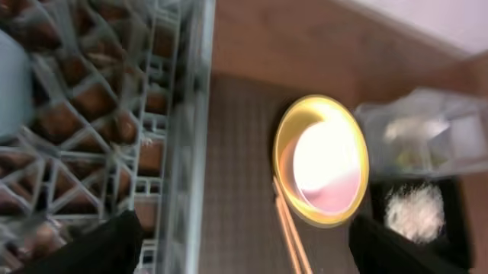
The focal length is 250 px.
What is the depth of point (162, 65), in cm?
28.1
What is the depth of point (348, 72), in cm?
46.7
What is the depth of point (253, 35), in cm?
37.3
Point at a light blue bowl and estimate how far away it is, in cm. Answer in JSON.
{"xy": [9, 84], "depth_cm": 15.2}
